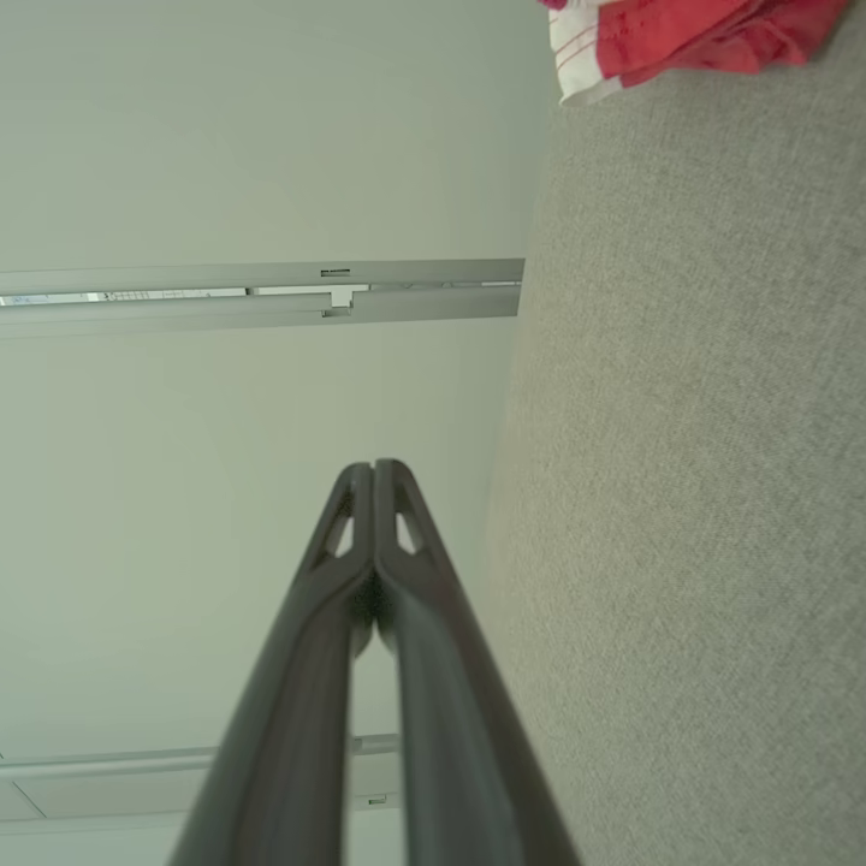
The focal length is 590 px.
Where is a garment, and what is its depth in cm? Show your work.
Location: (624, 40)
Opposite edges: (555, 52), (812, 52)
Size in pixels = 812 - 555 = 257 px
Real size ≈ 7.5 cm
Distance from the camera = focal length × real size / size in pixels = 590 × 7.5 / 257 = 17.2 cm
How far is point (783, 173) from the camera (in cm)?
16.0
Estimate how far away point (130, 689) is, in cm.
107.7
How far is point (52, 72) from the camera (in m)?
0.57
